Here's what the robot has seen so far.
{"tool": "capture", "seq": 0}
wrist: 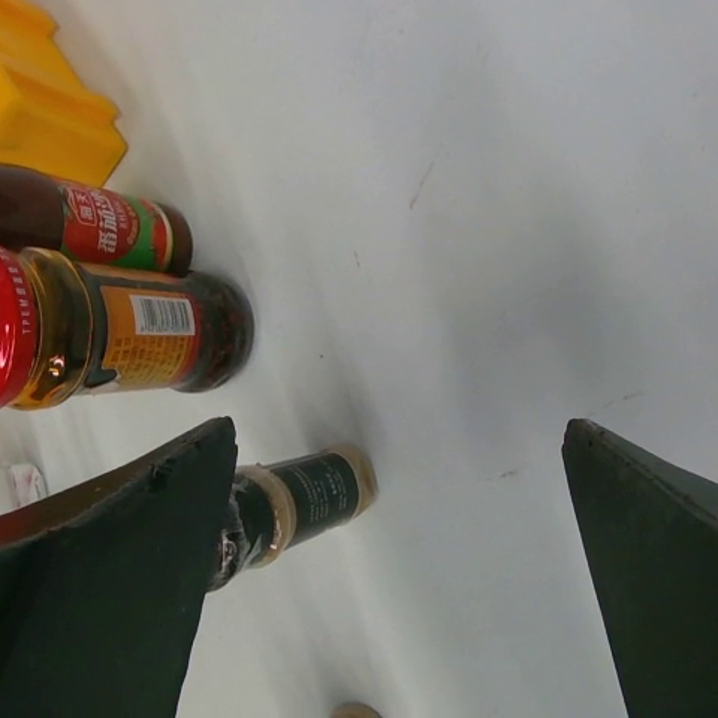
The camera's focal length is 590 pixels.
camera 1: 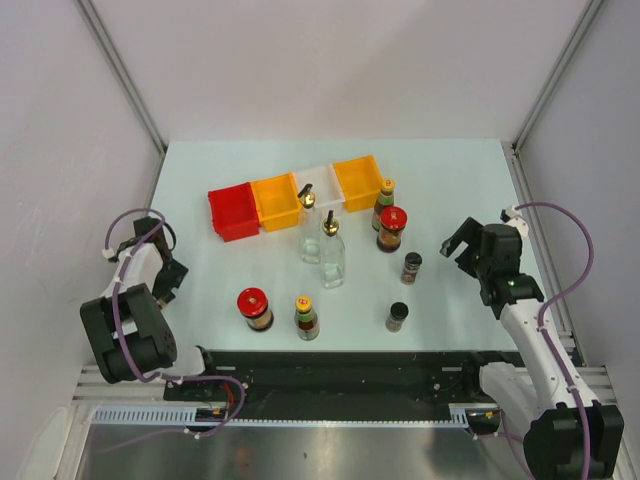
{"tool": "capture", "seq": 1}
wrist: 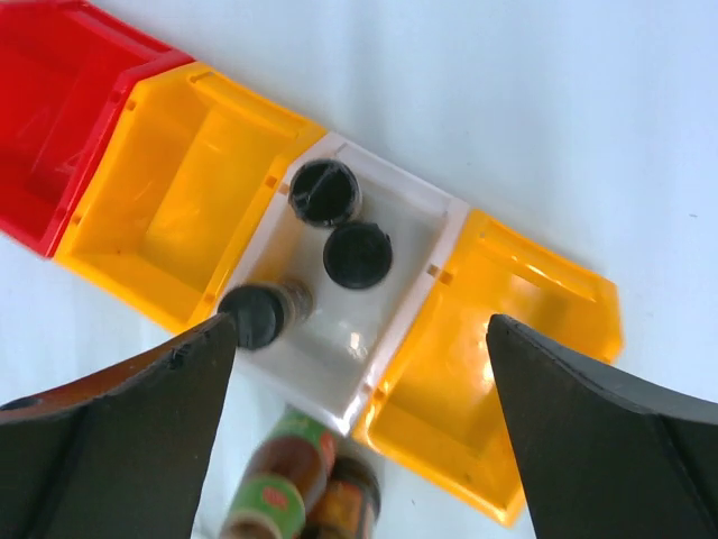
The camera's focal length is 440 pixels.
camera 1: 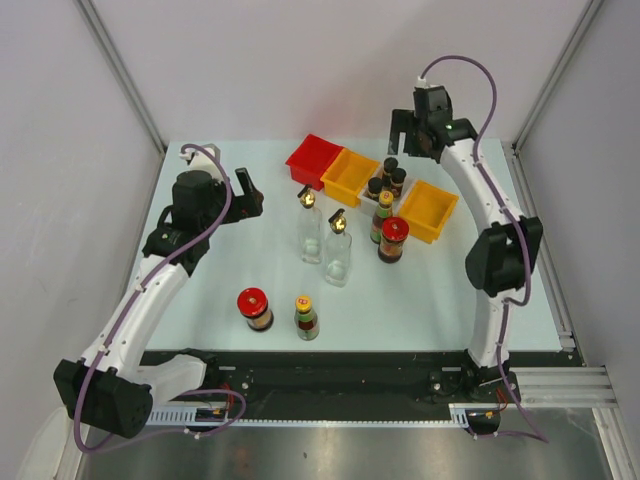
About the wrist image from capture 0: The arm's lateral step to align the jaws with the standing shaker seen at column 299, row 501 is 4 cm to the left.
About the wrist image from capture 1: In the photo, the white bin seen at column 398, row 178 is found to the right of the gripper.
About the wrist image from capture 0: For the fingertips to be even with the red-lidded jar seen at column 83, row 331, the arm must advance 7 cm.
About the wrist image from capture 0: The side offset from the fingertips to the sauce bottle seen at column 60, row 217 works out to 15 cm to the left.
